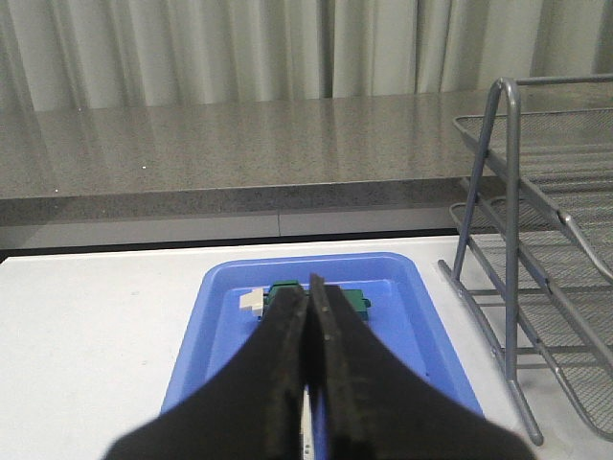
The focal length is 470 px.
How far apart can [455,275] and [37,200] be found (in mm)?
586

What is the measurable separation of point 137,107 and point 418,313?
101.3 cm

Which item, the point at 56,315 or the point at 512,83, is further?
the point at 56,315

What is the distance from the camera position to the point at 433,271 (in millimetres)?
624

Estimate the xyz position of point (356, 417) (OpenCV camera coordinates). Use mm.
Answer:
(7, 28, 64)

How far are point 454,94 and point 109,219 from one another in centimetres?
90.3

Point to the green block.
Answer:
(357, 302)

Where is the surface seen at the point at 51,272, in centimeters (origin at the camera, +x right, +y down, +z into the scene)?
(-36.2, 9.0, 67.0)

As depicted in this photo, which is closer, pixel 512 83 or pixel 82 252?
pixel 512 83

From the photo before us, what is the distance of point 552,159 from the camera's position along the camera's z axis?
0.542 metres

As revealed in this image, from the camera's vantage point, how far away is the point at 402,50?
4.016 ft

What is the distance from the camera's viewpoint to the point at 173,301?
59.2 centimetres

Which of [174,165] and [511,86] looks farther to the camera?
[174,165]

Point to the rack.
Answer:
(521, 288)

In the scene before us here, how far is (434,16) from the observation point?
118.7 cm

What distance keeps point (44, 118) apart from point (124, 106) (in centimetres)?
19.6

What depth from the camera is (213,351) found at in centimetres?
49.9

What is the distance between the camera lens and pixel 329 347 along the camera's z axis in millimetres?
85

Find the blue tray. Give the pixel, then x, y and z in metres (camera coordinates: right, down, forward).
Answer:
(220, 315), at (-0.102, 0.126, 0.553)

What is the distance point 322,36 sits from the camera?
1222 millimetres
